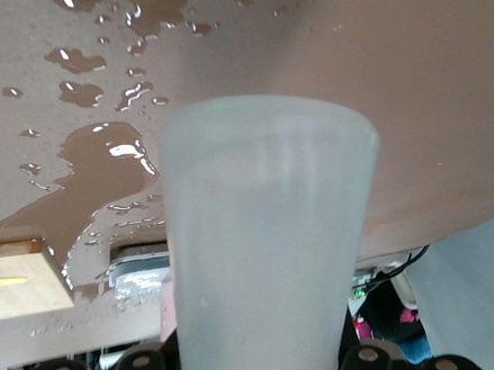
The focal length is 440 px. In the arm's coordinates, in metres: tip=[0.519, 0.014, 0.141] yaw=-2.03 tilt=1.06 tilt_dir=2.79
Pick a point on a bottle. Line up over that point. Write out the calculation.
Bottle: pixel (266, 258)
Where the gripper would land: (218, 14)
Error right in the image: about 0.004 m
Error up in the image: about 0.057 m (as if seen from straight overhead; perspective puts the point's pixel below the landing spot)
Image right, in the arm's axes = (cos(yaw), sin(yaw)) = (cos(-2.03), sin(-2.03)) = (-0.443, -0.896)
Image up, in the arm's axes = (-sin(yaw), cos(yaw)) = (0.896, -0.443)
Move = error right * image right + error up * image up = 0.004 * (-0.443, -0.896) + 0.057 * (0.896, -0.443) = (0.049, -0.029) m
New position = tip + move = (0.519, 0.014) + (0.049, -0.029) = (0.568, -0.015) m
Length of the move = sqrt(0.049^2 + (-0.029)^2) = 0.057 m
Lined up before the move (within 0.02 m)? 0.057 >= 0.02, so no
